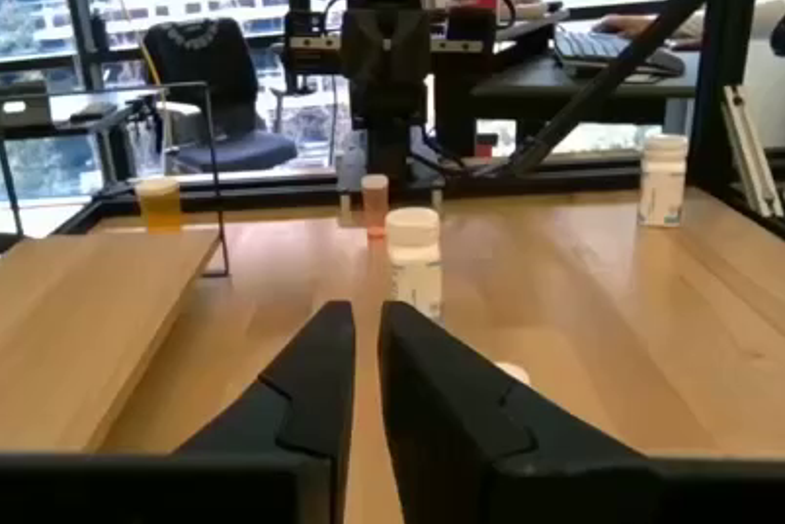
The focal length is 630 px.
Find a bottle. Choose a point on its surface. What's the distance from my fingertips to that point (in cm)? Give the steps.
Where the fingertips would meet: at (368, 336), depth ≈ 11.0 cm
Bottle: at (662, 186), depth ≈ 60.8 cm
Ahead = object depth - fingertip depth = 60.8 - 11.0 = 49.8 cm
Right of the fingertips ≈ 33.1 cm
Down from the fingertips ≈ -5.7 cm
Total distance = √(ahead² + right² + down²) = √(49.8² + 33.1² + (-5.7)²) = 60.1 cm
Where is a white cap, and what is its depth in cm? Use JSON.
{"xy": [155, 186], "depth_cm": 69.0}
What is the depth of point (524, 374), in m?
0.41
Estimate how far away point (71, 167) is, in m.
3.46
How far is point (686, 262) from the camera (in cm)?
54.2
